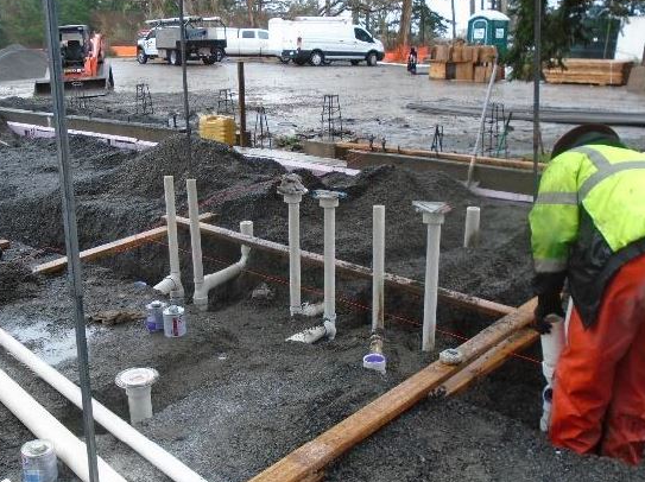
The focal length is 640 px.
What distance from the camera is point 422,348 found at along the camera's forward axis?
4155mm

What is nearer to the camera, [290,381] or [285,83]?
[290,381]

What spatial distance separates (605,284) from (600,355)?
0.35 m

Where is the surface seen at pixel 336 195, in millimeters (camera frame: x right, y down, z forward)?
(94, -304, 4290)

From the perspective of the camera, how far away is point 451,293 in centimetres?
449

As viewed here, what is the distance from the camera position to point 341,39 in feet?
101

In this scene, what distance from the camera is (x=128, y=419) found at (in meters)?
3.82

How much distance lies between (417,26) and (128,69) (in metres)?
23.6

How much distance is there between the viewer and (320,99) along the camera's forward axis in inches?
753

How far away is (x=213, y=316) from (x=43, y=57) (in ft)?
57.6

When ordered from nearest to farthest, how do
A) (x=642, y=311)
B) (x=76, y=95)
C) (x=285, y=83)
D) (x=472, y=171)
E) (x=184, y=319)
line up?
(x=642, y=311), (x=184, y=319), (x=472, y=171), (x=76, y=95), (x=285, y=83)

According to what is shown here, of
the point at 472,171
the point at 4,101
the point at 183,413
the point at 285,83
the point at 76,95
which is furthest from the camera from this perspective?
the point at 285,83

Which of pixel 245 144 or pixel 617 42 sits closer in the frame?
pixel 245 144

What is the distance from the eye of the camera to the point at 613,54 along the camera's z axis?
23.0 metres

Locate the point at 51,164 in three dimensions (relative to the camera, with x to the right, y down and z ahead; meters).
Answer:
(-4.24, -1.20, 9.95)

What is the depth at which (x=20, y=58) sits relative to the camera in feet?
62.6

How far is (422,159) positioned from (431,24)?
132ft

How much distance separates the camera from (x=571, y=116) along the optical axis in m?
13.5

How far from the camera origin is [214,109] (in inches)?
643

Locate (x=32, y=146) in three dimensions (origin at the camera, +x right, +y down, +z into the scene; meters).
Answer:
(-5.31, -1.73, 11.64)

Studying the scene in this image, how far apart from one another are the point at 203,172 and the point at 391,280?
4.35 m

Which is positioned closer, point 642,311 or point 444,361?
point 642,311

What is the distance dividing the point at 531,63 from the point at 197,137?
4.59m
